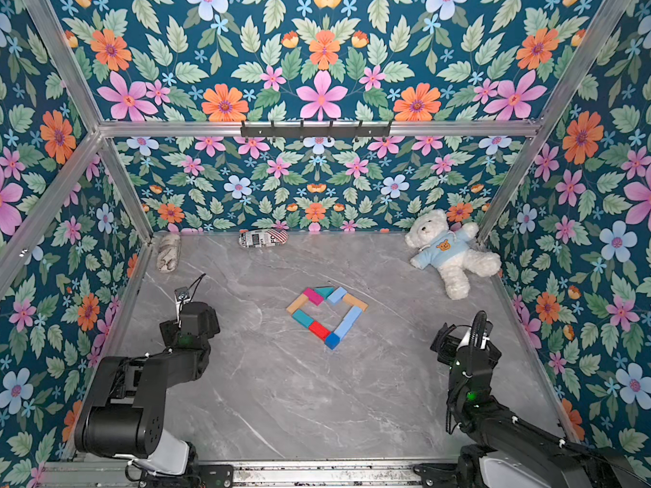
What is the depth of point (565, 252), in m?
0.89
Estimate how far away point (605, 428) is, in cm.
78.1
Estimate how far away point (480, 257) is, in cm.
100.3
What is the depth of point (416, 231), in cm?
113.2
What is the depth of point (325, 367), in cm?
92.3
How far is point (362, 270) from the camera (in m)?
1.12
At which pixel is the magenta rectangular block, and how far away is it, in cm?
(314, 297), 105.0 cm
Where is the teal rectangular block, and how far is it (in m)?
(300, 315), 1.017 m
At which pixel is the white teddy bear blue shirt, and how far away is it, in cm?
(443, 246), 107.1 cm
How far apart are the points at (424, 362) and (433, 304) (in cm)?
20.2
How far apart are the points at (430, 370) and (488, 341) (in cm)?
17.1
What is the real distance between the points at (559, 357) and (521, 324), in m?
0.15
